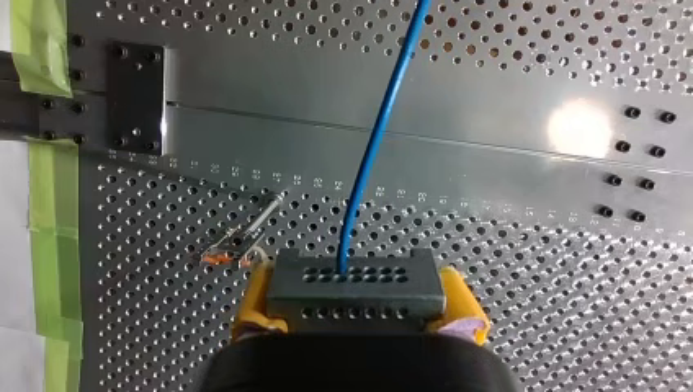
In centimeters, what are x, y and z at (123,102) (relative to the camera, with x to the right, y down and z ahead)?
(-20.8, -10.0, 45.6)

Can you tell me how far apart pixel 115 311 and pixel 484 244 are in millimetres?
385

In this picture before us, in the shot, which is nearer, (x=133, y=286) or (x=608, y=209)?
(x=608, y=209)

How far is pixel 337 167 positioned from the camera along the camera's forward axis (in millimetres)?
462

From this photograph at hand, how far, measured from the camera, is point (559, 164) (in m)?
0.45

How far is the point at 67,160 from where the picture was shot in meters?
0.48

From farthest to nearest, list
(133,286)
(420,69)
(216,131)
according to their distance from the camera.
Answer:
(133,286)
(216,131)
(420,69)

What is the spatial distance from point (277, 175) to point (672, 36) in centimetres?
36.2

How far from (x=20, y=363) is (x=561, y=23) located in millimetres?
648

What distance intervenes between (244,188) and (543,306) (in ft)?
1.03

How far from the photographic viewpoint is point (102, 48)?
449 mm

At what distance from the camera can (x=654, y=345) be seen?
0.49 m

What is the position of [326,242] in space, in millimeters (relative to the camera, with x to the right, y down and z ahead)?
(-22, 32, 482)

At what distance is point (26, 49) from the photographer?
0.45 m

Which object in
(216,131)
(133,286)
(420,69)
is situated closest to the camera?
(420,69)

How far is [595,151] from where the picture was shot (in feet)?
1.45

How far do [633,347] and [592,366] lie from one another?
0.04 meters

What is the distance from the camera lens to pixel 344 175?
46.4 cm

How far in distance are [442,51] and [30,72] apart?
37.7cm

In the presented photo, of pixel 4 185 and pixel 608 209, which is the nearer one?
pixel 608 209

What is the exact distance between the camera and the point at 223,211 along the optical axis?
1.579 ft

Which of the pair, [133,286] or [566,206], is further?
[133,286]

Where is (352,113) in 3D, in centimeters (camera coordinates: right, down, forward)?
(0.3, -8.8, 44.9)
